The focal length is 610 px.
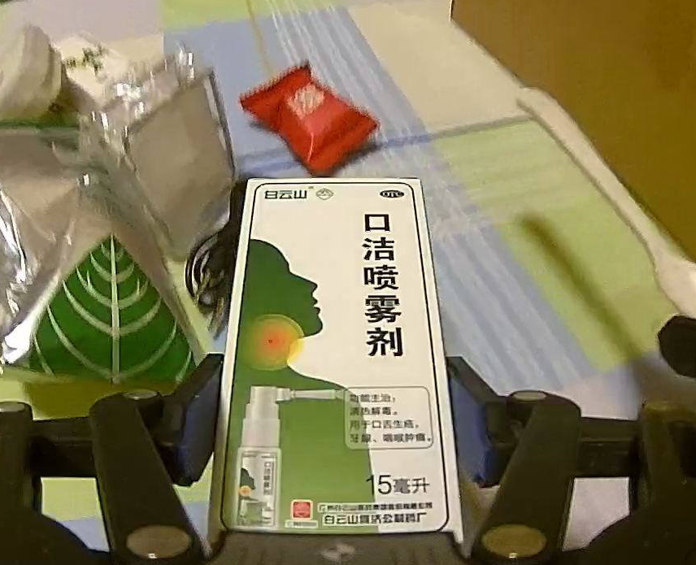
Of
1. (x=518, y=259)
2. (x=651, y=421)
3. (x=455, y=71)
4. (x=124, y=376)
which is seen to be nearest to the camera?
(x=651, y=421)

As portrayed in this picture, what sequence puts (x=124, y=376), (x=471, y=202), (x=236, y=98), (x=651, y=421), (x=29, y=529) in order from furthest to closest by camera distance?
(x=236, y=98), (x=471, y=202), (x=124, y=376), (x=651, y=421), (x=29, y=529)

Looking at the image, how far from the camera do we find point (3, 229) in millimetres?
241

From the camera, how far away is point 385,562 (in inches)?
2.43

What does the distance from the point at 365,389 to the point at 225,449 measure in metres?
0.03

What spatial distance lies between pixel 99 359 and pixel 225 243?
0.261ft

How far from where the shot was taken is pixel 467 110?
35.1 centimetres

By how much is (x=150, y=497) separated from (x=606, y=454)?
0.07 metres

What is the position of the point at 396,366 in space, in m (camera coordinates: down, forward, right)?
(0.019, 0.135, 0.011)

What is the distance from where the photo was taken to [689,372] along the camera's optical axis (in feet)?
0.48

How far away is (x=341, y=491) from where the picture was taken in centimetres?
11.8

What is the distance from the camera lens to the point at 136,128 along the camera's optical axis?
0.23m

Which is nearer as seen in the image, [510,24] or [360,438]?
[360,438]

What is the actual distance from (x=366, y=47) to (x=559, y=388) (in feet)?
0.89

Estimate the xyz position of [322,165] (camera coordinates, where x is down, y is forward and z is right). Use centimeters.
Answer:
(-5.9, 30.2, -1.3)

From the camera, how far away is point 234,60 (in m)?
0.38

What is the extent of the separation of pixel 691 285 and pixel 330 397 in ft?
0.38

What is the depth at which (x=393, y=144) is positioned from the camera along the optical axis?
1.073 feet

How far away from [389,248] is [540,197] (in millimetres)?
175

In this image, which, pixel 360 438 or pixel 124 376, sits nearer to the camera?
pixel 360 438

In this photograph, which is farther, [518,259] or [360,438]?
[518,259]

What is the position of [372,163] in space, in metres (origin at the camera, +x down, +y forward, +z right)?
(-0.062, 0.316, 0.013)

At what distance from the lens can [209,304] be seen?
0.24m
